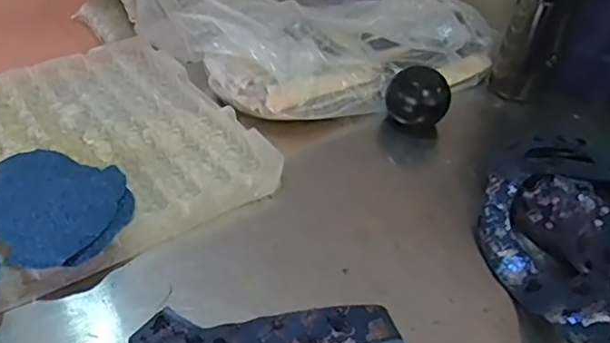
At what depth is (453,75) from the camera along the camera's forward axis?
0.927 meters

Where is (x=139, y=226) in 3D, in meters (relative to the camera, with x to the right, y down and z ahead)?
(-0.169, 0.056, 0.570)

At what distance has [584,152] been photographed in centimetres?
75.6

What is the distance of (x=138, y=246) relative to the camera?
1.879 ft

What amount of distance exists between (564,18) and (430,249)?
15.65 inches

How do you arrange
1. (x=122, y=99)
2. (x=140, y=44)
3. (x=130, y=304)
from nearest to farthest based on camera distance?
(x=130, y=304)
(x=122, y=99)
(x=140, y=44)

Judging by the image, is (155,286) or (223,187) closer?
(155,286)

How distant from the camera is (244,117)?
77.7 centimetres

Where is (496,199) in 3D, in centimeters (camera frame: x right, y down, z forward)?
(20.9, 3.0, 65.4)

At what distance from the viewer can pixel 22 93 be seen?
754 millimetres

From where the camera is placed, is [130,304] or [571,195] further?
[571,195]

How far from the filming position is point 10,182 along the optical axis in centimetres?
58.1

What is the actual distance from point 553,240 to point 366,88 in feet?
1.069

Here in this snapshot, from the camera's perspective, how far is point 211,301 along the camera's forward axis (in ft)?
1.777

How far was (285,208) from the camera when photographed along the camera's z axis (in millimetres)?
657

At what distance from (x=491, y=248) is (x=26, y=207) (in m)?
0.485

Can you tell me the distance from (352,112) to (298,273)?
0.296 meters

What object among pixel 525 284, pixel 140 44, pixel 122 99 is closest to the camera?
pixel 525 284

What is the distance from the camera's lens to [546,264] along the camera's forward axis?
0.660 m

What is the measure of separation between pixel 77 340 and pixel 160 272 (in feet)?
0.346

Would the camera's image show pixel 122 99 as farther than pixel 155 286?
Yes

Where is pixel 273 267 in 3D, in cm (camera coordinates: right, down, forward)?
(-3.3, 9.8, 59.0)

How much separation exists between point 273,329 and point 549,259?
35.4cm
